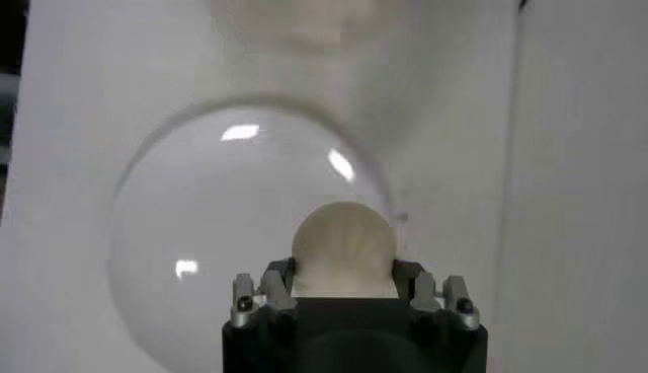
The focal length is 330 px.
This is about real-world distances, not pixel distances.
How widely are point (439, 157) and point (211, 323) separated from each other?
1.147 feet

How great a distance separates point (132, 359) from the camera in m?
0.36

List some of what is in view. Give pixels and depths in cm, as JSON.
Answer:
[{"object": "bare plate", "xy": [204, 244], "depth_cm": 37.8}]

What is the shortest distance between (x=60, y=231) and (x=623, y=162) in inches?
25.35

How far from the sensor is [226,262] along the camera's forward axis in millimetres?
383

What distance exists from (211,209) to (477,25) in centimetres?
42.3

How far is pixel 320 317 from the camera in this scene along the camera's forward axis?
5.88 inches

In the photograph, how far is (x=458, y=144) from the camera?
445mm

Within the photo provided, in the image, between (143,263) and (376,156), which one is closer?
(143,263)

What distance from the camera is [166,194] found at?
0.36 m

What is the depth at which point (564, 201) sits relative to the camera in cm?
40.7

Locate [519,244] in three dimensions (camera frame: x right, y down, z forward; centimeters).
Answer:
(25.6, 7.6, 43.9)

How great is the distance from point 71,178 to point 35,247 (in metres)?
0.08

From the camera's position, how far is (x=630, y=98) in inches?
15.22

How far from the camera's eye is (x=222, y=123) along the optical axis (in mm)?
366

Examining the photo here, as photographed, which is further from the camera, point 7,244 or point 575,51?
point 575,51

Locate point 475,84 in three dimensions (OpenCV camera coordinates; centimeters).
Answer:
(20.1, -14.1, 45.0)
